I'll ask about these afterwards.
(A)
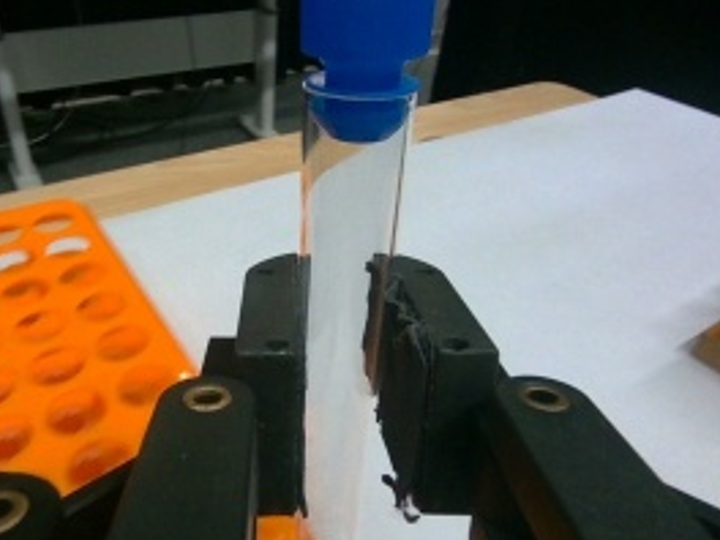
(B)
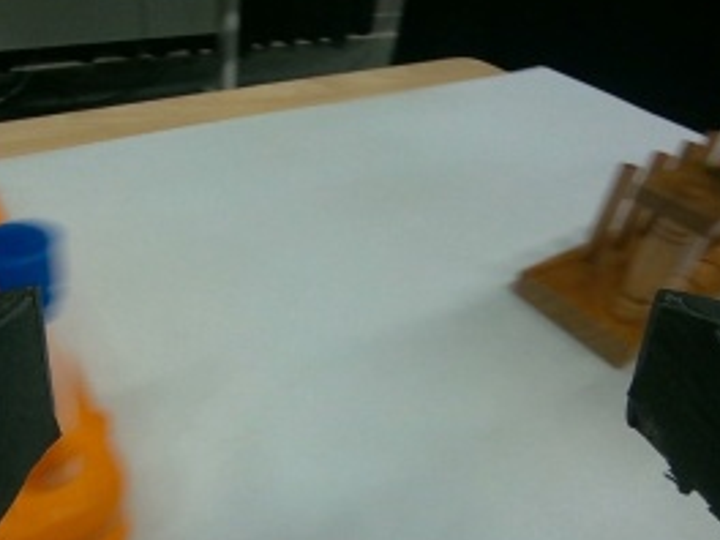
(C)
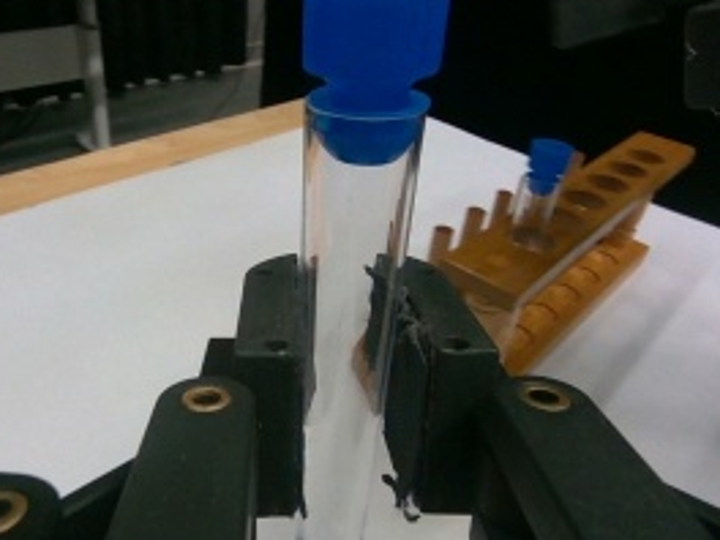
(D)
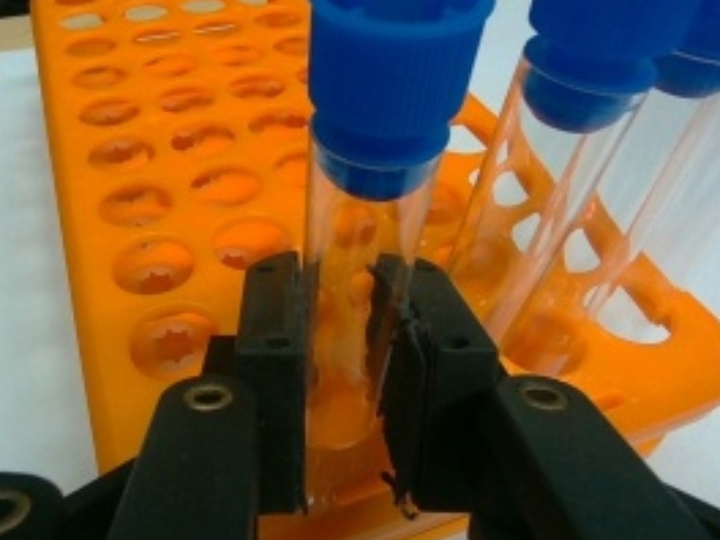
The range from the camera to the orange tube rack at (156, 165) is 153 mm.
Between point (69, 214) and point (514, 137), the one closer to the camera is point (514, 137).
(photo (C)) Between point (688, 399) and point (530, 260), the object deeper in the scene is point (688, 399).
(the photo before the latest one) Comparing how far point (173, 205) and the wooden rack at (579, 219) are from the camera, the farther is point (173, 205).
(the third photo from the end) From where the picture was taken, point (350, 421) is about 245 mm away.
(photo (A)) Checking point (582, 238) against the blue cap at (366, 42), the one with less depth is the blue cap at (366, 42).
